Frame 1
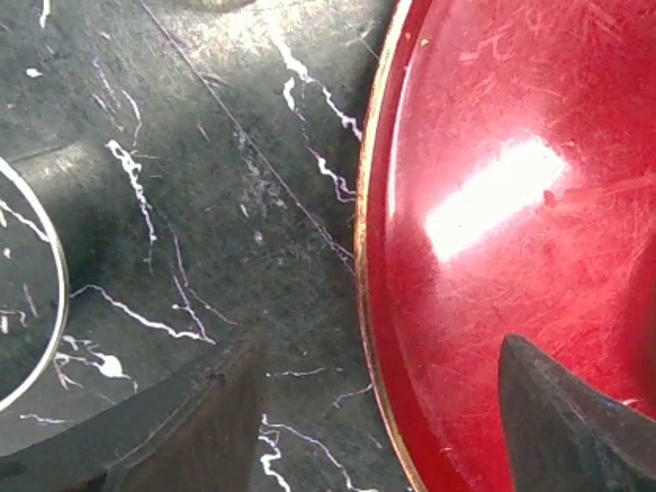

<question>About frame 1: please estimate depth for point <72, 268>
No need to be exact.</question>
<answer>around 7 inches</answer>
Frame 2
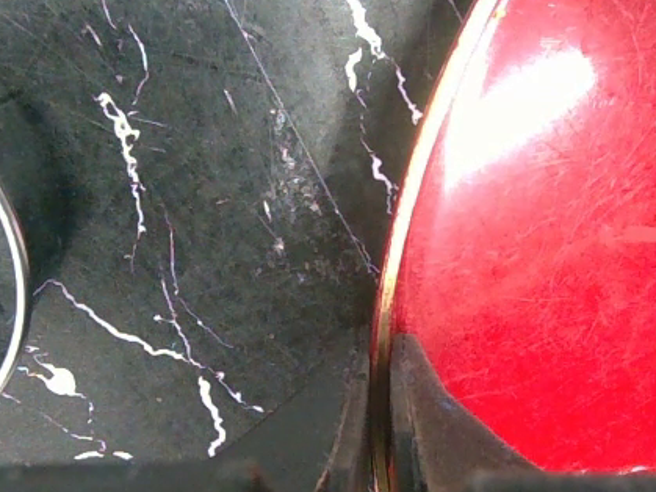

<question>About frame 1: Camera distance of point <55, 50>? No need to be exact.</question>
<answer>around 7 inches</answer>
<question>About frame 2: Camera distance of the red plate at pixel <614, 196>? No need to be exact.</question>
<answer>around 6 inches</answer>
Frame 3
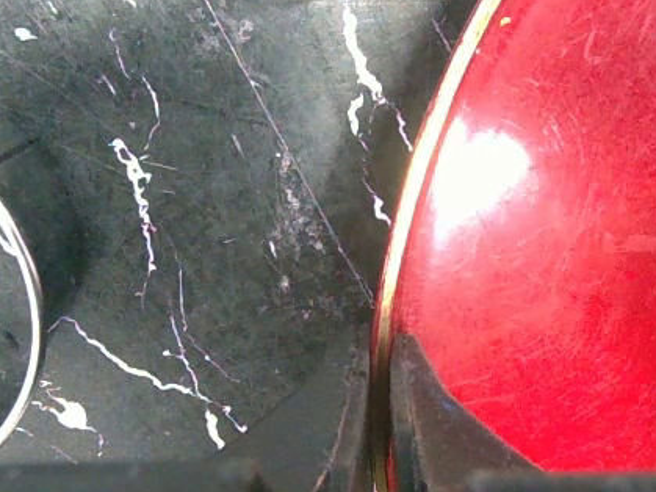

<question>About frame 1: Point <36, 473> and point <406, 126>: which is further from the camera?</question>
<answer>point <406, 126></answer>
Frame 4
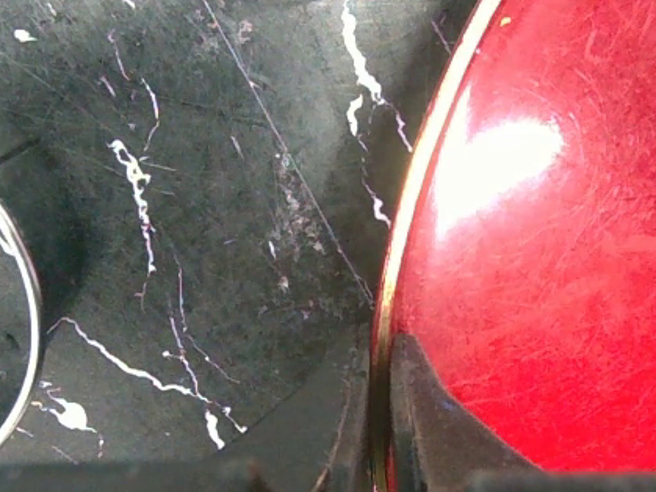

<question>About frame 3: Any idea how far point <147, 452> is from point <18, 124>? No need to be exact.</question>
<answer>around 3 inches</answer>
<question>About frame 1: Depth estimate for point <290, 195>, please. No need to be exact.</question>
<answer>around 7 inches</answer>
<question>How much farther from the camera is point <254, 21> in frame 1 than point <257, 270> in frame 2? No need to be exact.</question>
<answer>1 inch</answer>
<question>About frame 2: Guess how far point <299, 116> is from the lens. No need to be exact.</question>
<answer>around 5 inches</answer>
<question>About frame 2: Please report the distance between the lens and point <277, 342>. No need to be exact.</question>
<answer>around 6 inches</answer>
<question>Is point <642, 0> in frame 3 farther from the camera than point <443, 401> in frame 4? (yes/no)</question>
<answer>yes</answer>
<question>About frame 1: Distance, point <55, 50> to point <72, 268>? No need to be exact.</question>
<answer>around 2 inches</answer>
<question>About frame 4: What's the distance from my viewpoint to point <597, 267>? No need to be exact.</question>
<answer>around 6 inches</answer>
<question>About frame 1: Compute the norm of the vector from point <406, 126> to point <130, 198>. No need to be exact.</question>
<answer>around 3 inches</answer>
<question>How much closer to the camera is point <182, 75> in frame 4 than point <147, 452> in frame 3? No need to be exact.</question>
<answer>1 inch</answer>
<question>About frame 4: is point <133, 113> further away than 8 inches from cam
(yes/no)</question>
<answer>no</answer>
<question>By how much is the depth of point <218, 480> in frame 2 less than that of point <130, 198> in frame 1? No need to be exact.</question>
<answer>6 inches</answer>
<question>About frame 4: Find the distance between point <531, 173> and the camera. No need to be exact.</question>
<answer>around 5 inches</answer>
